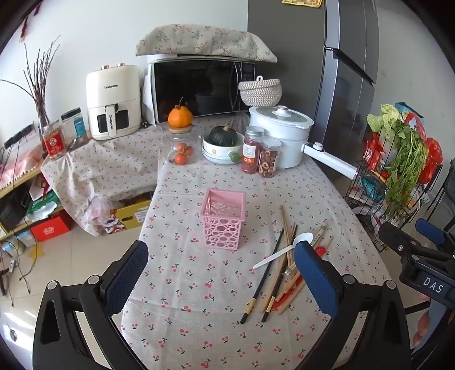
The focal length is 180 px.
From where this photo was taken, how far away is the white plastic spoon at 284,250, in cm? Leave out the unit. 33.4
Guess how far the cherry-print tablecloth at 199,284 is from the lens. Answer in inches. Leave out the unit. 11.4
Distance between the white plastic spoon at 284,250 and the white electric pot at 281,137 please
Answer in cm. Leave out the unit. 34.8
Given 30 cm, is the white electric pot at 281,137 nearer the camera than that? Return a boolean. false
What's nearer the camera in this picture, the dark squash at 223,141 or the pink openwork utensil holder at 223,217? pink openwork utensil holder
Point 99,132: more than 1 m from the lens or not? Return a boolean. false
